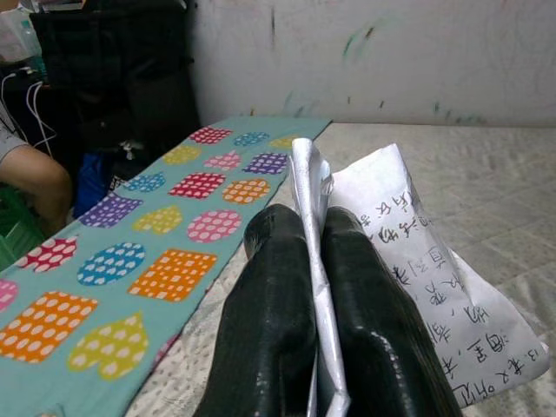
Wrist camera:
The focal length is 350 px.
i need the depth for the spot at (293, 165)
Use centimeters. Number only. 8.9
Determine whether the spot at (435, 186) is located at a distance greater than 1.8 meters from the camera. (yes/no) No.
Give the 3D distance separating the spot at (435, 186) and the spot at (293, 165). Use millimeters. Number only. 863
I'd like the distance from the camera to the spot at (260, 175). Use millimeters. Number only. 1014
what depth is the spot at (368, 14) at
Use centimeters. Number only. 114.9
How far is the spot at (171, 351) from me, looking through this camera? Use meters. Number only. 0.543
